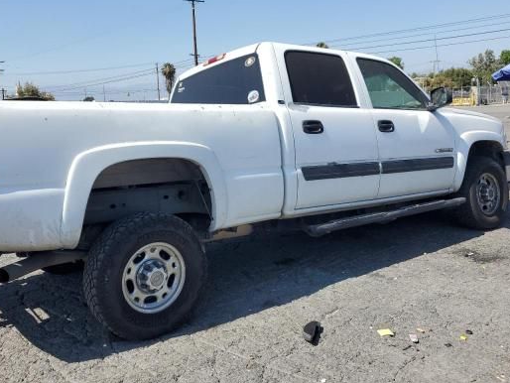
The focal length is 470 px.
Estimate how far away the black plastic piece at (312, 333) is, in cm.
305.5
